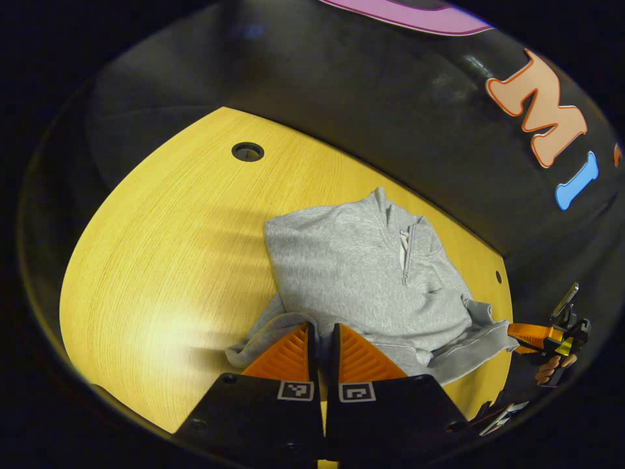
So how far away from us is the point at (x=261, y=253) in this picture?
Roughly 0.238 m from the viewpoint.
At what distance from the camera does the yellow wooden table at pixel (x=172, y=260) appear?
0.191 m from the camera.
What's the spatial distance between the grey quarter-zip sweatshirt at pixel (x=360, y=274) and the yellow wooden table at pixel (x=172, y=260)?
roughly 0.226 m
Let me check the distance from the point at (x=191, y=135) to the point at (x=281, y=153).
My estimate is 0.174 m.
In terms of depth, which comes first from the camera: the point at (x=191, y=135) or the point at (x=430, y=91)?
Looks like the point at (x=430, y=91).
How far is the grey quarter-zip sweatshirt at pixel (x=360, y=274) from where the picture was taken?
0.254 m.
